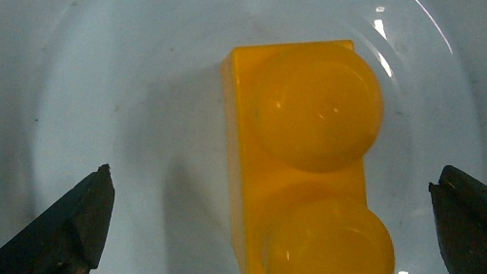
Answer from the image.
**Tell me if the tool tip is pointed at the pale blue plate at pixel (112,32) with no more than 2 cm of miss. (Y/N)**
N.

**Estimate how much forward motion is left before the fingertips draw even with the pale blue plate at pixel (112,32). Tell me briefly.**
4.5 cm from the fingertips.

